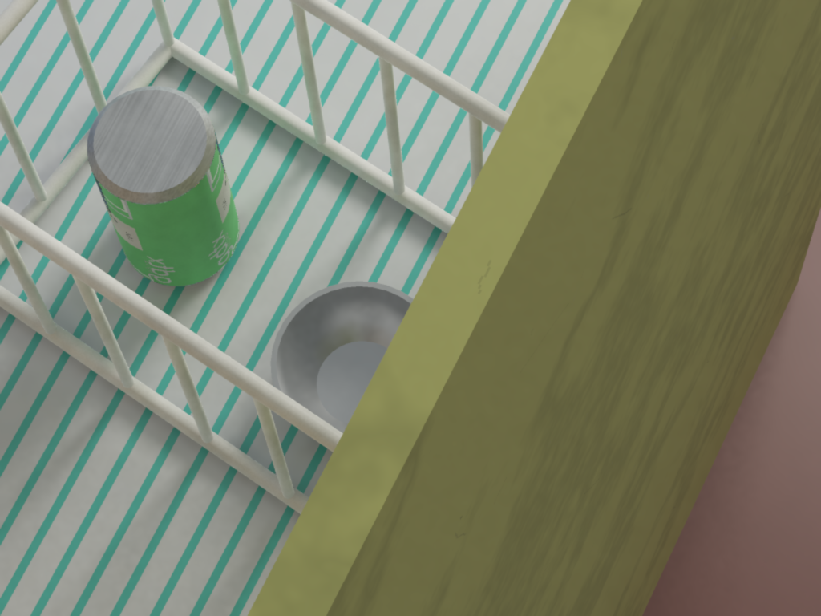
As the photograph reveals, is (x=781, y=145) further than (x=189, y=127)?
Yes

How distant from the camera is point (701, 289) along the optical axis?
134.4 cm

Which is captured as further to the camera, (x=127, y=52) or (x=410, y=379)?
(x=127, y=52)

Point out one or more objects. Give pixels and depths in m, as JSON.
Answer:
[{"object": "can", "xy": [164, 184], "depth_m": 1.198}]

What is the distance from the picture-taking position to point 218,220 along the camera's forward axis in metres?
1.258

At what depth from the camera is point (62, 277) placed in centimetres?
131.4

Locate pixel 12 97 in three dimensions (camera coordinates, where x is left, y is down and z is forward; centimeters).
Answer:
(22.7, -12.0, 135.5)

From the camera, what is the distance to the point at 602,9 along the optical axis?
729 millimetres

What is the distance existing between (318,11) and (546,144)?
464 mm

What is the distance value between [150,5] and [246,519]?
1.034ft

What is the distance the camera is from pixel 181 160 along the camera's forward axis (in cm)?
120.2

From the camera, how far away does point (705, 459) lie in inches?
82.18

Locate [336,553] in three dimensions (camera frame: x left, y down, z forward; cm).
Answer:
(2.1, 6.9, 67.1)

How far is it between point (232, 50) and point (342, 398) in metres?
0.198

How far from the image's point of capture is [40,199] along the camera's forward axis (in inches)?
51.82

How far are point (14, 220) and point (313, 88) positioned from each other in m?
0.206

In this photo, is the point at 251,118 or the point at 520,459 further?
the point at 251,118

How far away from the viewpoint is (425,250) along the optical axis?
131.1 centimetres
